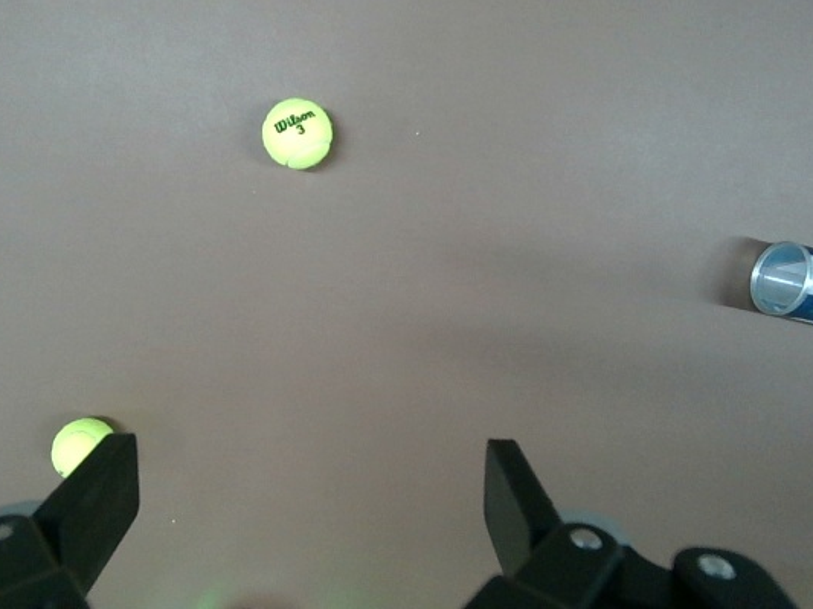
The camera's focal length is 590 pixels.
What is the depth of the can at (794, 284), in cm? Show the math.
Real size ≈ 7.5 cm
Edge pixels: (787, 318), (803, 245)
Size in pixels = √((803 − 787)² + (318 − 245)²) = 75 px
Depth = focal length × real size / size in pixels = 590 × 7.5 / 75 = 59.0 cm
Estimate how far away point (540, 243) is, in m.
0.639
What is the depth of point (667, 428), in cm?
66.6
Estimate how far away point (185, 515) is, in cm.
70.4
